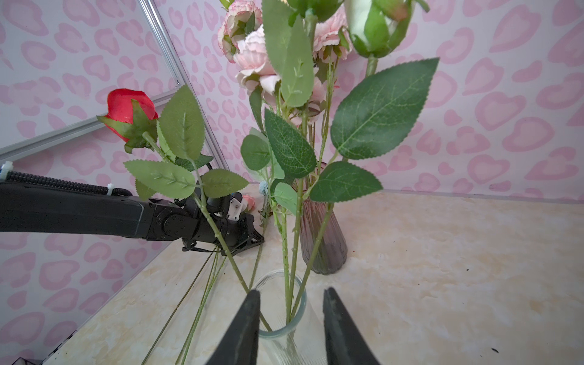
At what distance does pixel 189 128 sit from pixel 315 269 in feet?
1.176

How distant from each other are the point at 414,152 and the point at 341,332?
577 mm

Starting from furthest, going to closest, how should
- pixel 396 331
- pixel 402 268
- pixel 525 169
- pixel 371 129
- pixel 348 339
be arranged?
pixel 525 169 → pixel 402 268 → pixel 396 331 → pixel 371 129 → pixel 348 339

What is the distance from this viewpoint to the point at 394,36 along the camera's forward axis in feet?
0.434

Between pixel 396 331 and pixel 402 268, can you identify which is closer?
pixel 396 331

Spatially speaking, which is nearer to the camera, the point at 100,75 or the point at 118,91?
the point at 118,91

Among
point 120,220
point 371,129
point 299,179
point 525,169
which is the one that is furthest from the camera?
point 525,169

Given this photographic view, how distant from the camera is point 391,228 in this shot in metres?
0.488

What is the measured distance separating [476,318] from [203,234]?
0.481 m

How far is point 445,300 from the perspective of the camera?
0.341 meters

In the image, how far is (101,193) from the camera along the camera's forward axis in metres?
0.303

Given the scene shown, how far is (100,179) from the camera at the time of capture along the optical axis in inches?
23.65

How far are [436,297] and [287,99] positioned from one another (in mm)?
404

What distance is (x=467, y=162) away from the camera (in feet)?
1.618

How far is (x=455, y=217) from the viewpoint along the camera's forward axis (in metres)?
0.464

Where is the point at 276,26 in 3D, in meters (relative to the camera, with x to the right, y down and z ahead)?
(-0.010, -0.107, 0.149)

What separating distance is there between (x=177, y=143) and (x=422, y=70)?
20.3cm

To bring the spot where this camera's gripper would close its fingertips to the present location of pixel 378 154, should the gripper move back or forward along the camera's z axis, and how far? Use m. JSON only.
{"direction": "forward", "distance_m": 0.028}

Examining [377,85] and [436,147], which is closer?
[377,85]

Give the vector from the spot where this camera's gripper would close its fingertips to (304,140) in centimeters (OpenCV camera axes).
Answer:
(1.1, -7.8, 4.7)

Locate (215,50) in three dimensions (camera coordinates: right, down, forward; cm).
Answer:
(-24.1, -40.4, 65.9)

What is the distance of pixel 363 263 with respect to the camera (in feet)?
1.429

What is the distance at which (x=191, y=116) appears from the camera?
20.9 centimetres

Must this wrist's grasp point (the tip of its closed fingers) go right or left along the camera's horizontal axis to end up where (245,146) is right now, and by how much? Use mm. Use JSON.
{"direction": "left", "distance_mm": 39}

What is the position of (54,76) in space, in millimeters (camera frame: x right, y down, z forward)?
(-597, -254, 517)

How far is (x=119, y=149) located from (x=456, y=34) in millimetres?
902

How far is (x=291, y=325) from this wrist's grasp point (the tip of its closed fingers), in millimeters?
121
